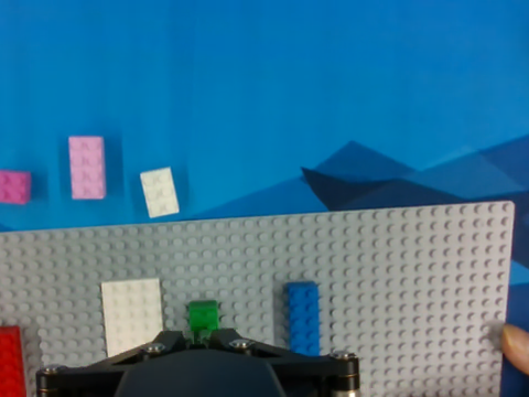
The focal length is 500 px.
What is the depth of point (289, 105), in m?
0.264
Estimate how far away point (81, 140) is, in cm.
25.6
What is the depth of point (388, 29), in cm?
25.8
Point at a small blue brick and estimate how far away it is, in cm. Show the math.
Location: (302, 291)
Opposite edges: (289, 319), (319, 318)
Size in the image = sqrt((319 - 289)^2 + (319 - 318)^2) = 30 px
Actual size ≈ 1.7 cm
Distance from the camera = focal length * actual size / size in the image = 500 * 1.7 / 30 = 28.3 cm
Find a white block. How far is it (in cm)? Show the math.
Location: (130, 297)
Opposite edges: (105, 319), (161, 314)
Size in the image = sqrt((161 - 105)^2 + (319 - 314)^2) = 56 px
Actual size ≈ 3.2 cm
Distance from the camera = focal length * actual size / size in the image = 500 * 3.2 / 56 = 28.6 cm
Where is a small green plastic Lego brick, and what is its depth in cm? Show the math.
Location: (202, 308)
Opposite edges: (202, 301), (204, 329)
Size in the image = sqrt((204 - 202)^2 + (329 - 301)^2) = 28 px
Actual size ≈ 1.5 cm
Distance from the camera = focal length * actual size / size in the image = 500 * 1.5 / 28 = 26.8 cm
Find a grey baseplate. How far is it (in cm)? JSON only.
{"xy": [408, 265], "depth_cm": 28.3}
